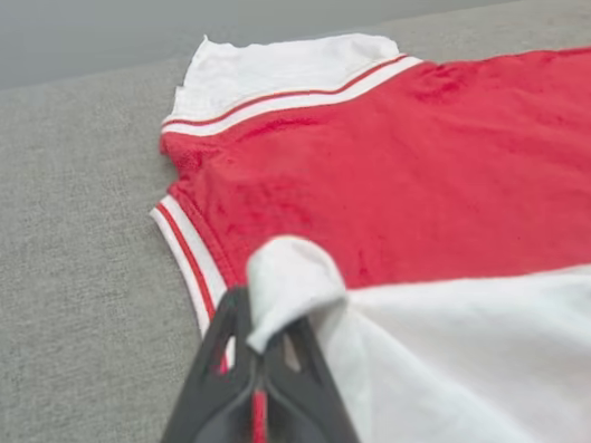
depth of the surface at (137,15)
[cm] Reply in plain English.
Measured from the camera, the surface at (137,15) is 57cm away.
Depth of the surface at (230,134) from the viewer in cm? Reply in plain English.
The scene depth at the surface at (230,134) is 29cm.
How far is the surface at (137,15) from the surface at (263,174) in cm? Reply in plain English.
The 3D distance between the surface at (137,15) and the surface at (263,174) comes to 40cm.
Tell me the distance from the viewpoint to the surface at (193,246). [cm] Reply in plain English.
From the lens, the surface at (193,246) is about 24cm away.
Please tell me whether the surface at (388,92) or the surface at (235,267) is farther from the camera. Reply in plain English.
Checking the surface at (388,92) against the surface at (235,267), the farther from the camera turns out to be the surface at (388,92).
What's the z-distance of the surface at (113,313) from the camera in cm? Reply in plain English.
The surface at (113,313) appears at a camera distance of 22cm.
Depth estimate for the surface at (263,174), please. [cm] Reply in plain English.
The surface at (263,174) appears at a camera distance of 26cm.
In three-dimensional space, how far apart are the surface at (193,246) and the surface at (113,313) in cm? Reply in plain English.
The actual distance between the surface at (193,246) and the surface at (113,313) is close to 5cm.
